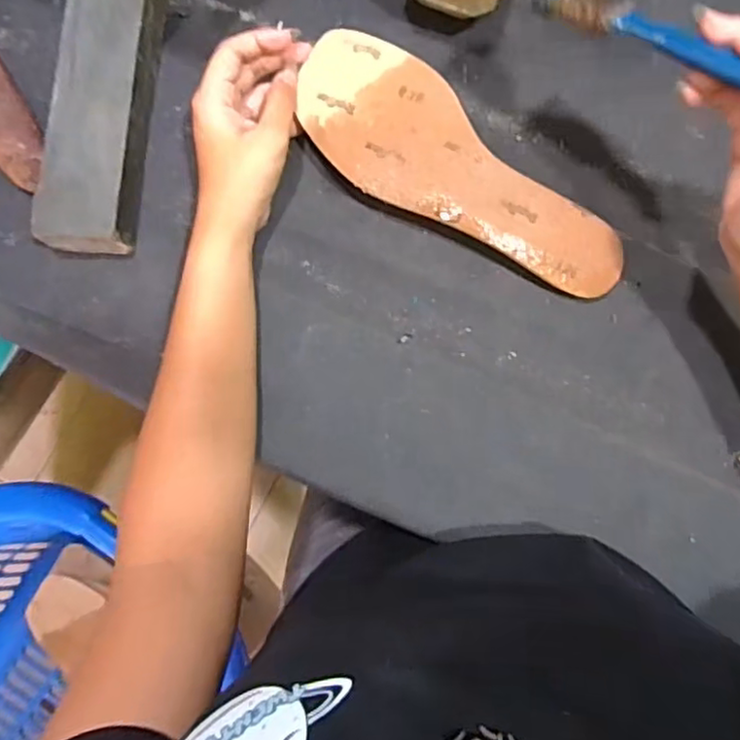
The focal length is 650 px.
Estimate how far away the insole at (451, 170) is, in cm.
41.2
